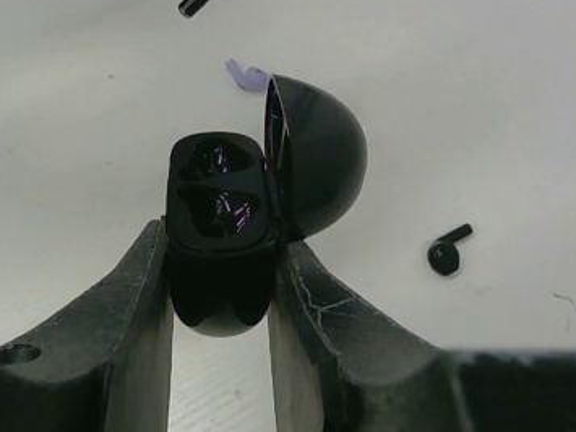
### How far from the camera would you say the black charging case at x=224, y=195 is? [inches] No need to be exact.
Its depth is about 5 in.

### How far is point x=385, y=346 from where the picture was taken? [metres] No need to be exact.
Its depth is about 0.08 m.

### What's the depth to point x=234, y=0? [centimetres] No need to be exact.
Estimated at 42 cm.

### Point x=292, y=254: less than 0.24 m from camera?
yes

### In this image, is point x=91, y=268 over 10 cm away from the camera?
yes

